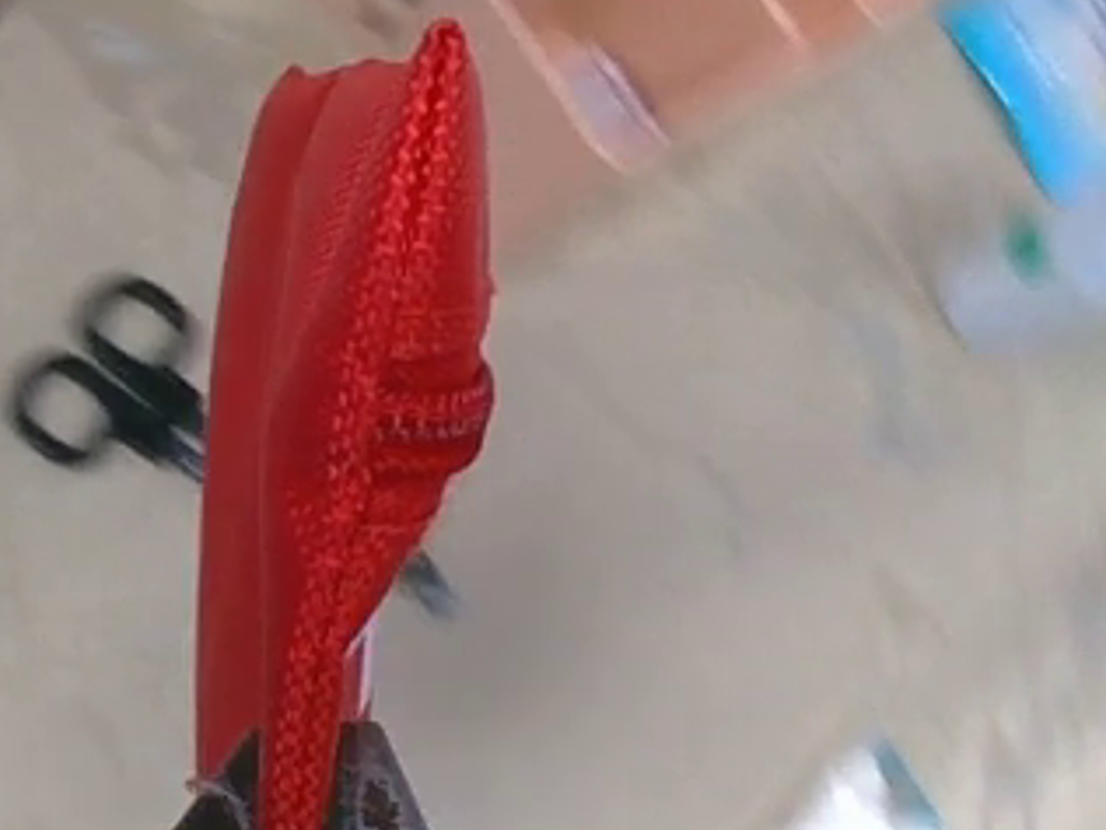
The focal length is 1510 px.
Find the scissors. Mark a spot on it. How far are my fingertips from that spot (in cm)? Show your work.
Where the fingertips would meet: pixel (321, 756), depth ~ 14.8 cm
Scissors: pixel (134, 383), depth ~ 45.0 cm
Ahead = object depth - fingertip depth = 45.0 - 14.8 = 30.2 cm
Right of the fingertips ~ -7.2 cm
Down from the fingertips ~ -6.0 cm
Straight-line distance = sqrt(ahead**2 + right**2 + down**2) = sqrt(30.2**2 + (-7.2)**2 + (-6.0)**2) = 31.6 cm
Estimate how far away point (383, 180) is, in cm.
10.7
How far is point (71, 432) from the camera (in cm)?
44.3
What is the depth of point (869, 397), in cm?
54.6
